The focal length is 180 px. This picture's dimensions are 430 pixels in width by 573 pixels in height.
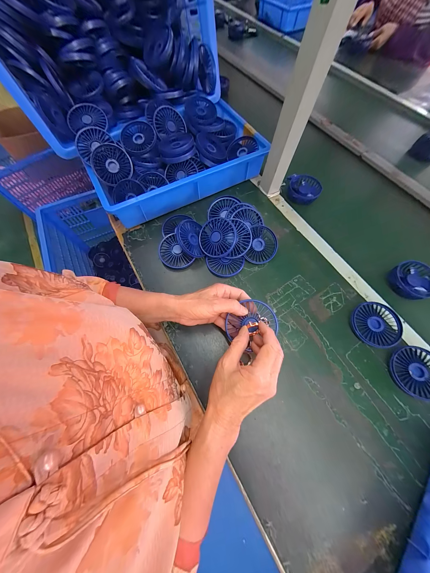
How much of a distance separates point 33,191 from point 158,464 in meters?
1.614

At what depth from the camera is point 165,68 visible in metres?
0.479

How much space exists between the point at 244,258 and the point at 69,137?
51.9 cm

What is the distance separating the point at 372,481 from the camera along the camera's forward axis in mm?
283

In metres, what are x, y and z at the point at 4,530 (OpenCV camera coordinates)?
(-0.106, 0.123, 0.092)

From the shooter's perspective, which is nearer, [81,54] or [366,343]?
[366,343]

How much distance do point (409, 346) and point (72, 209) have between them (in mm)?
1347

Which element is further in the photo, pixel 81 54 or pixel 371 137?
pixel 371 137

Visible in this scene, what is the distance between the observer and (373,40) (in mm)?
854

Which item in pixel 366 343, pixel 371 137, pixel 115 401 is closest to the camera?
pixel 115 401

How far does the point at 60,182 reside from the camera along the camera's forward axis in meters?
1.189

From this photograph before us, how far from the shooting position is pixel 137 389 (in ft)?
0.678

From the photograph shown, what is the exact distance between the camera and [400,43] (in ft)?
2.890

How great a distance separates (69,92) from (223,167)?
1.362 ft

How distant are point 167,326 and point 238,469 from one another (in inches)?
10.41

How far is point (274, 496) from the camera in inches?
10.93

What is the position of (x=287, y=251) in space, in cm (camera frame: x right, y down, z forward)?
(17.3, -8.5, 43.6)

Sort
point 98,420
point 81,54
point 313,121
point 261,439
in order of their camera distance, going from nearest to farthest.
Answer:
point 98,420 → point 261,439 → point 81,54 → point 313,121

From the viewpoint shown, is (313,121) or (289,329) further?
(313,121)

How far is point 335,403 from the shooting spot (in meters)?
0.320

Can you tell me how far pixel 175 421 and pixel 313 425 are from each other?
24.6 centimetres

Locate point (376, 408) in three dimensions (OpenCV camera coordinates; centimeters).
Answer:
(28.1, 21.3, 31.5)

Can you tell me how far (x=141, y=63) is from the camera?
45.1cm
